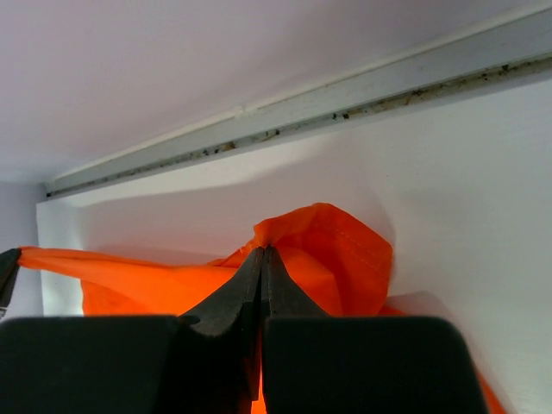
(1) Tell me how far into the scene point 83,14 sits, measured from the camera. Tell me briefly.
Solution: The camera is separated from point 83,14 by 6.2 inches.
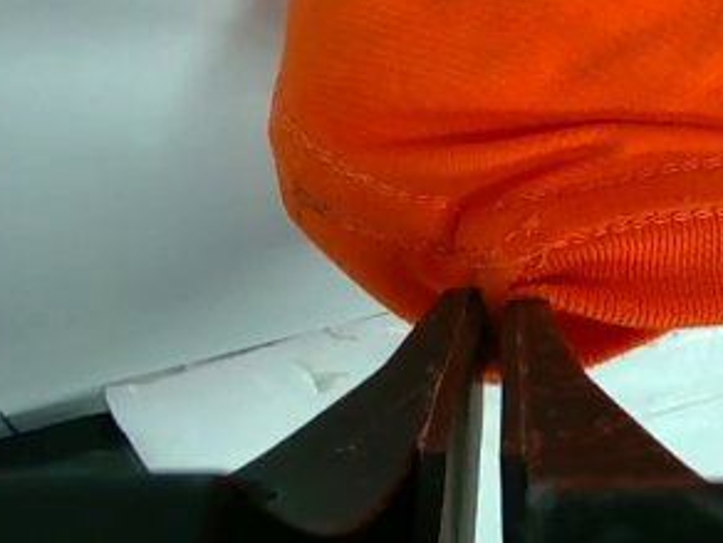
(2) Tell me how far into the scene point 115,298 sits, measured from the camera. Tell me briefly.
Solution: The camera is separated from point 115,298 by 8.2 inches.
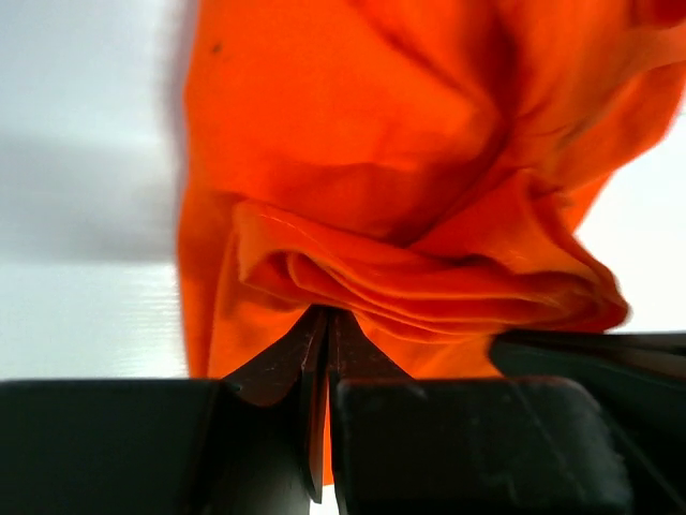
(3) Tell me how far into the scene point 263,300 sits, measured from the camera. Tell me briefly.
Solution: The camera is separated from point 263,300 by 5.7 inches.
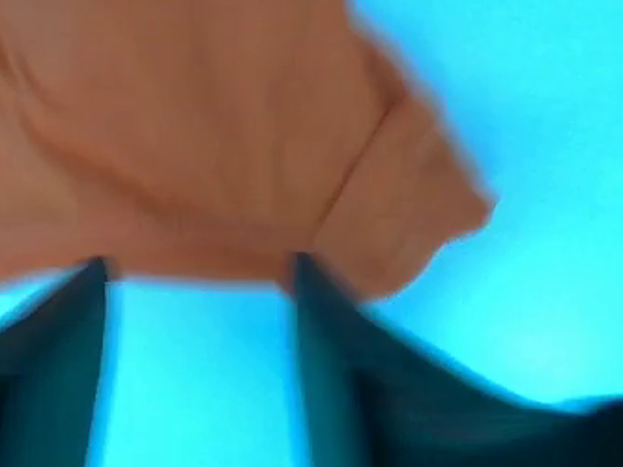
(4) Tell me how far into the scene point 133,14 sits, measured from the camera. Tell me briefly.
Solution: The camera is separated from point 133,14 by 11.8 inches.
